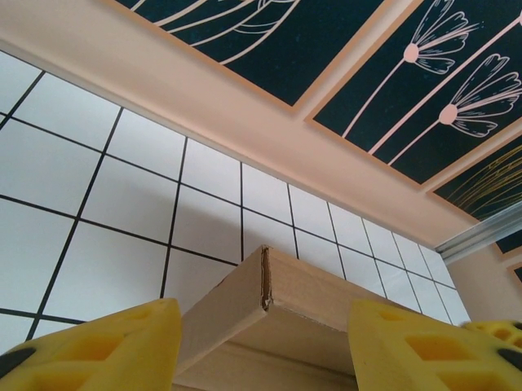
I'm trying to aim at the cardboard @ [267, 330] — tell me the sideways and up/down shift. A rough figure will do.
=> right by 0 inches; down by 7 inches
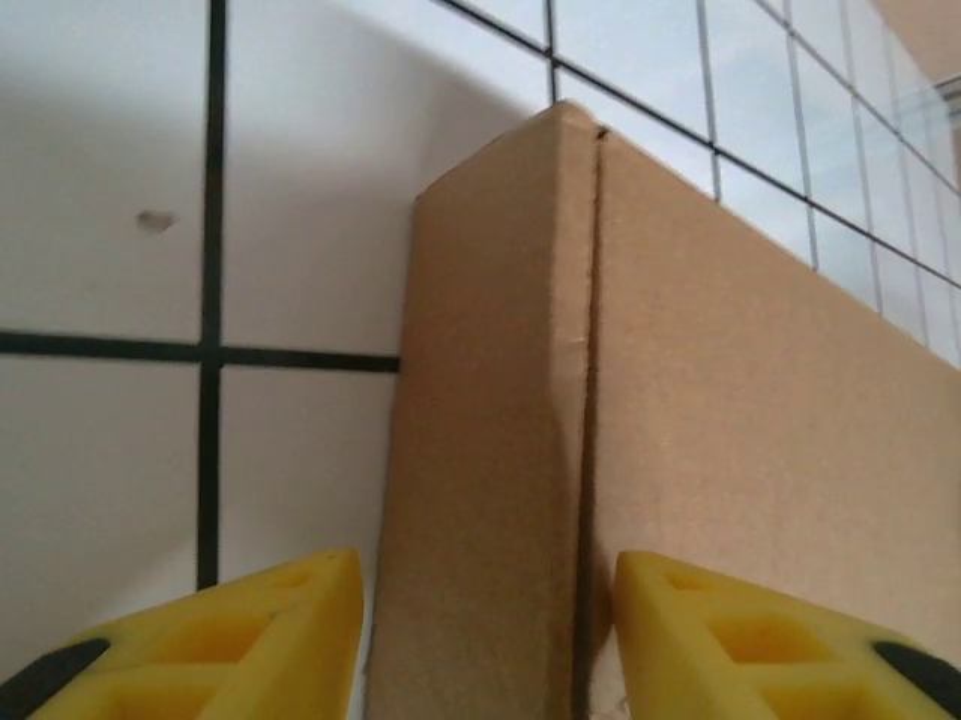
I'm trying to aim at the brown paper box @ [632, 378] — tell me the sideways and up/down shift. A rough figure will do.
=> right by 1 inch; up by 1 inch
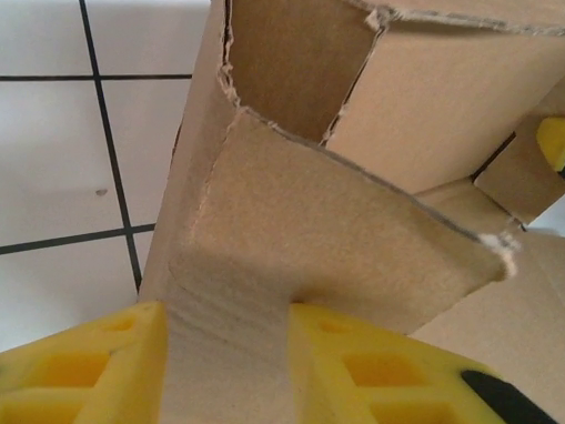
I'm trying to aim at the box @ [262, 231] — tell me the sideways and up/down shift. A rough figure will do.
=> right by 0 inches; up by 1 inch
